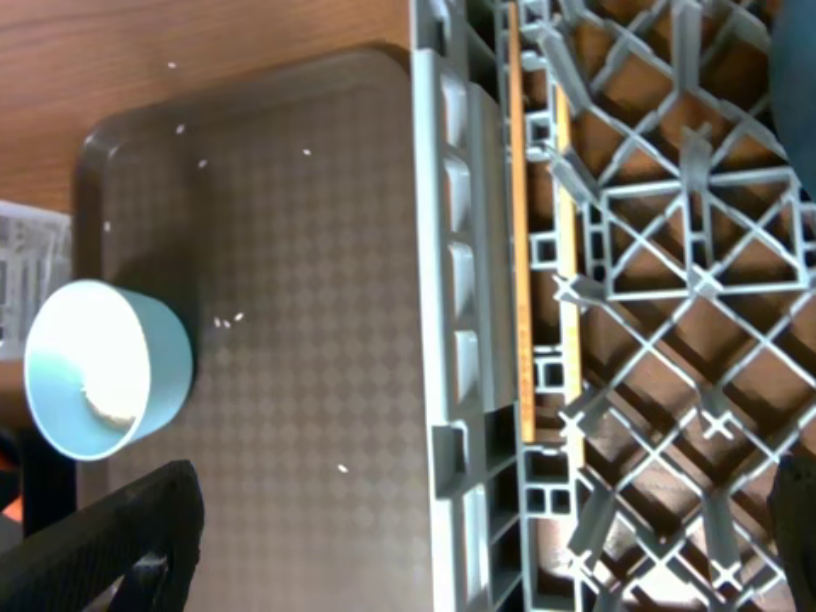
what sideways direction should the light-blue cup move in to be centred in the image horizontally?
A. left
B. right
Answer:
B. right
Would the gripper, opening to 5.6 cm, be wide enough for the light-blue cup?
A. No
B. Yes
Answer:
A. No
